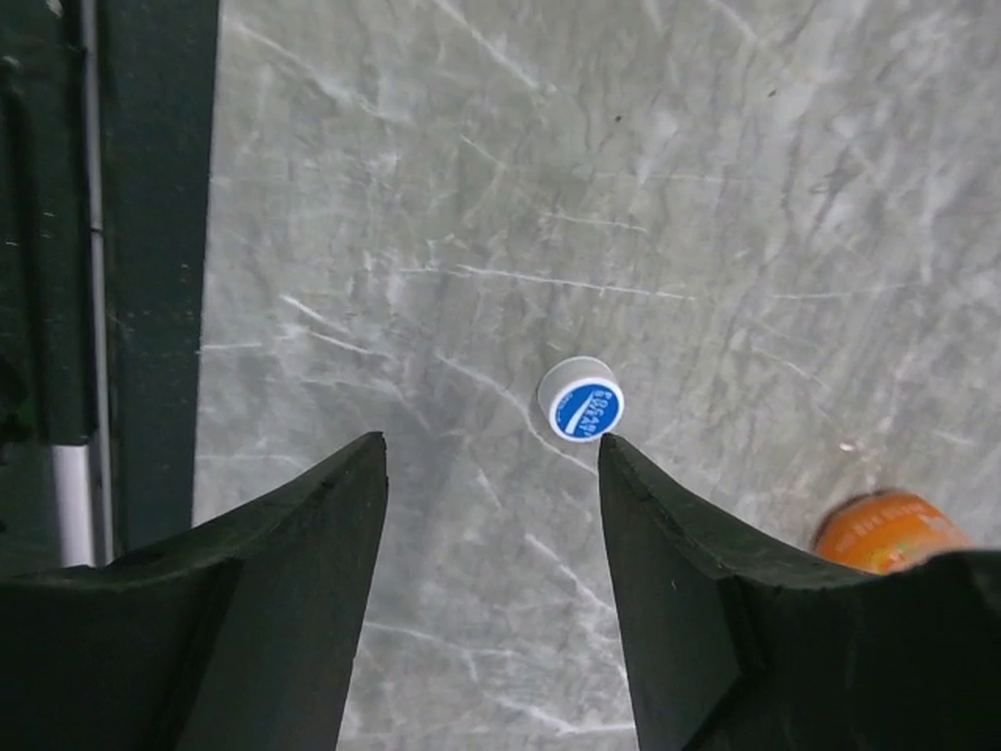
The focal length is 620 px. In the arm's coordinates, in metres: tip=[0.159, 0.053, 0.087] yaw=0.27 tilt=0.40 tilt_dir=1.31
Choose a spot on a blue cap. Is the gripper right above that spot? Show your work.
Blue cap: at (581, 399)
Going straight down, the gripper lands at: (453, 314)
Error right in the picture ≈ 0.043 m
Error up in the picture ≈ -0.032 m
Picture right, in the arm's axes = (cos(yaw), sin(yaw)) = (cos(0.27), sin(0.27)) = (0.964, 0.267)
Picture up, in the arm's axes = (-sin(yaw), cos(yaw)) = (-0.267, 0.964)
Move = error right · picture right + error up · picture up = 0.043 · (0.964, 0.267) + (-0.032) · (-0.267, 0.964) = (0.050, -0.019) m
Target = tip + move = (0.159, 0.053) + (0.050, -0.019) = (0.209, 0.034) m
Distance to move = √(0.050² + (-0.019)²) = 0.053 m
Lined up (within 0.02 m)? 0.053 ≥ 0.02, so no
